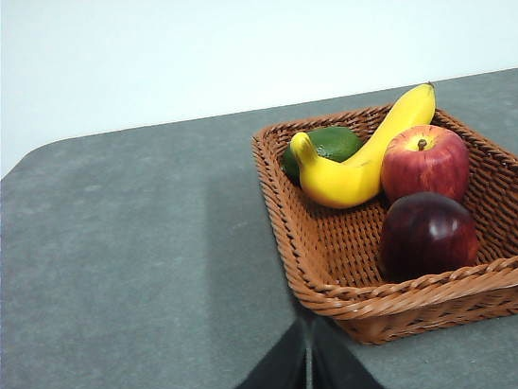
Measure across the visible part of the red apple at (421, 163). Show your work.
Real size ≈ 6.6 cm
Endpoints: (383, 163), (469, 163)
Size in pixels = 469 − 383 = 86 px
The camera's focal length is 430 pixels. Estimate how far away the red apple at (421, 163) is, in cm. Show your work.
Distance from the camera = focal length × real size ÷ size in pixels = 430 × 6.6 ÷ 86 = 33.0 cm
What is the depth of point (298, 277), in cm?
23.3
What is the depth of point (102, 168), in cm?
56.0
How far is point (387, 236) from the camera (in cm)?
28.3
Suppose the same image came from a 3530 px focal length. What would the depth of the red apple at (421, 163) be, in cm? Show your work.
Distance from the camera = focal length × real size ÷ size in pixels = 3530 × 6.6 ÷ 86 = 270.9 cm
